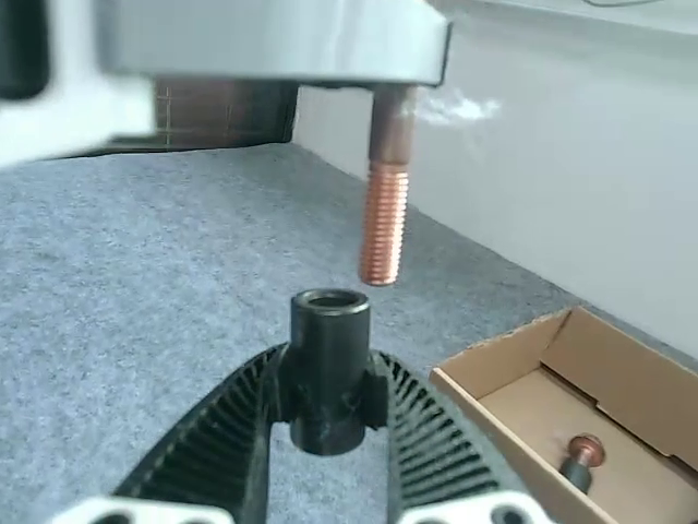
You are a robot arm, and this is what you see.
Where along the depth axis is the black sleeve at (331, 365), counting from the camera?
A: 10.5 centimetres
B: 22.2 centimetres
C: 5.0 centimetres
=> A
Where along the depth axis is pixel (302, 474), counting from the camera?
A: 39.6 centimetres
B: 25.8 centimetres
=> B
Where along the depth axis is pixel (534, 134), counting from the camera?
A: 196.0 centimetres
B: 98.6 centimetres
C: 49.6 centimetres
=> C
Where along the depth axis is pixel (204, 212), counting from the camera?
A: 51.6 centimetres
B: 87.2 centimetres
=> A
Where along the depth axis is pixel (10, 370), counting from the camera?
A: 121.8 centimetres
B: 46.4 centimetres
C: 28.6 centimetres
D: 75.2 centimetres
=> C
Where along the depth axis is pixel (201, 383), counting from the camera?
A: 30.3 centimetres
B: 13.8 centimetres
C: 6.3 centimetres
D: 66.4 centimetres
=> A
